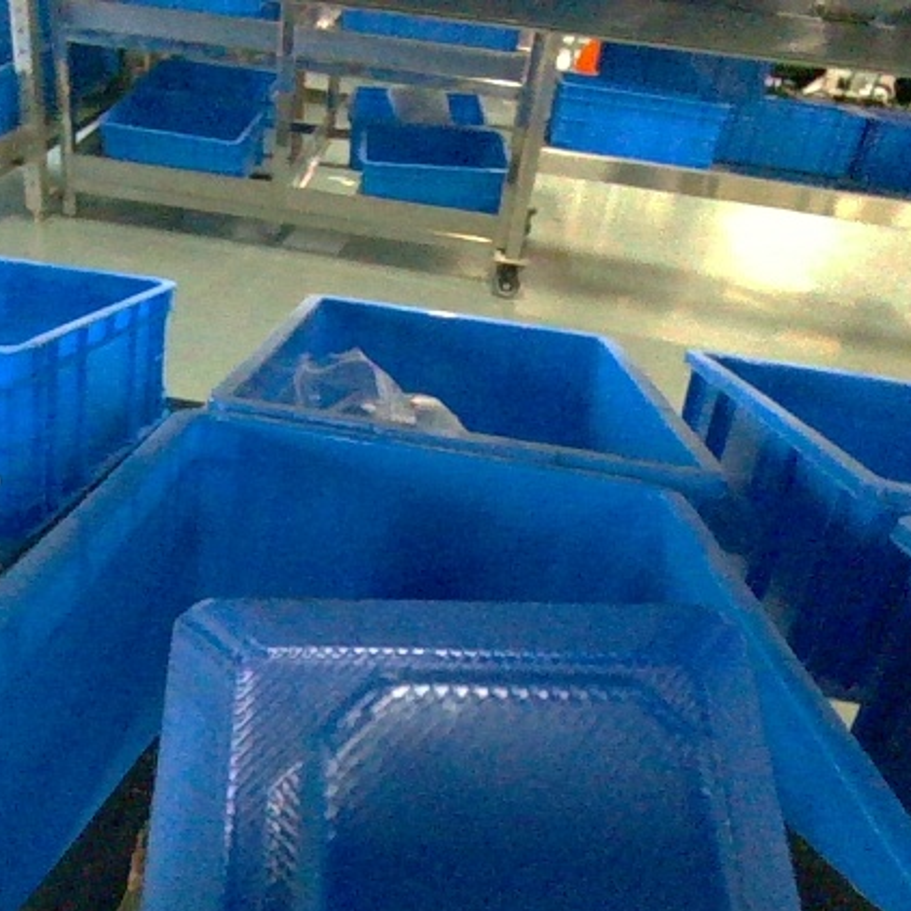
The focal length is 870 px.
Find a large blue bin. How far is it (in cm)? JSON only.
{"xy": [640, 745], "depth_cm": 6.6}
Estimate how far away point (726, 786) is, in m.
0.07
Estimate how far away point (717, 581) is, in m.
0.43
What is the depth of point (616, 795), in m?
0.06
